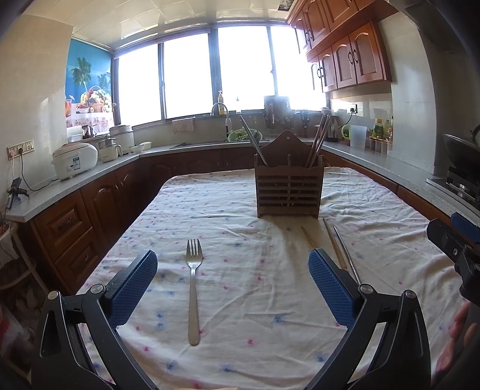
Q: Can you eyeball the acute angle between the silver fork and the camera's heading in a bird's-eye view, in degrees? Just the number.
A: 6
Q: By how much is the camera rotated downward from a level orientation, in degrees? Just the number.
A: 23
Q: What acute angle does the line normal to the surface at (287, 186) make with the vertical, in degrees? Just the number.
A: 86
